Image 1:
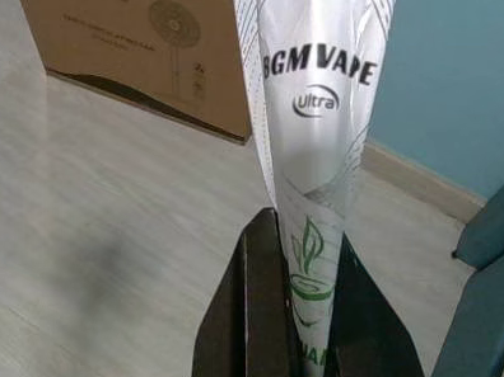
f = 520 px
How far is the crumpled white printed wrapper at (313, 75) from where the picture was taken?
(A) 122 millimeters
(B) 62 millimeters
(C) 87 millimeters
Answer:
(B) 62 millimeters
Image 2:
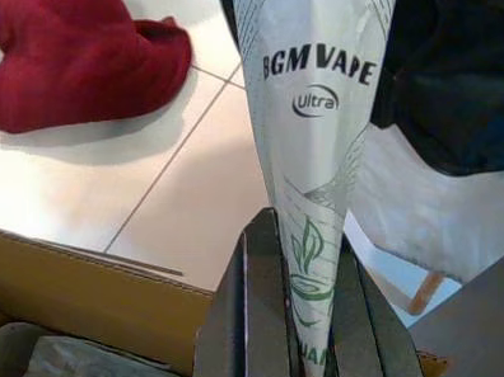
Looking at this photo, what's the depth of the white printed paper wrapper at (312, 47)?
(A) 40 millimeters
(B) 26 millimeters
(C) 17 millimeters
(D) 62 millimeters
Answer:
(D) 62 millimeters
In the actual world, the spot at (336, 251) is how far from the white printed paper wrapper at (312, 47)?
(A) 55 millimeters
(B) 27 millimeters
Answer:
(B) 27 millimeters
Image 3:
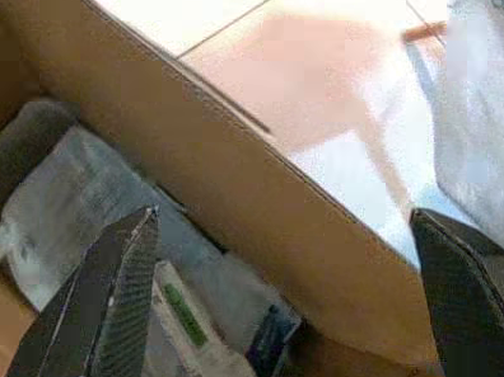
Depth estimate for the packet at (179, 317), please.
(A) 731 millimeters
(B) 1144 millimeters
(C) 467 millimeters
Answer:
(C) 467 millimeters
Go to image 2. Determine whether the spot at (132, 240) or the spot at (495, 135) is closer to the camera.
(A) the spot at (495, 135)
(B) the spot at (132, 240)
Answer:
(A) the spot at (495, 135)
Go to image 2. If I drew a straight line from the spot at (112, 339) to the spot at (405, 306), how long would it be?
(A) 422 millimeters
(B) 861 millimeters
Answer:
(A) 422 millimeters
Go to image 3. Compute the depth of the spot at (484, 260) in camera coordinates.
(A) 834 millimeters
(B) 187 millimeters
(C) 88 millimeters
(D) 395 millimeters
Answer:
(C) 88 millimeters
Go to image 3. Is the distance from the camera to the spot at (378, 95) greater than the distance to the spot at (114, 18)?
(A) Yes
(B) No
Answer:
(A) Yes
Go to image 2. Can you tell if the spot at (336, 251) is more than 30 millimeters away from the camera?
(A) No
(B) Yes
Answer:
(B) Yes
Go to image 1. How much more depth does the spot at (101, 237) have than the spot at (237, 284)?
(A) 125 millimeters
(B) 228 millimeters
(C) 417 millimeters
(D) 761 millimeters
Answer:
(D) 761 millimeters
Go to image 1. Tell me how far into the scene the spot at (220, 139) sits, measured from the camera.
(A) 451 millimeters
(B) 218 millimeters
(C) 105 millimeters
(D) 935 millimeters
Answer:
(D) 935 millimeters
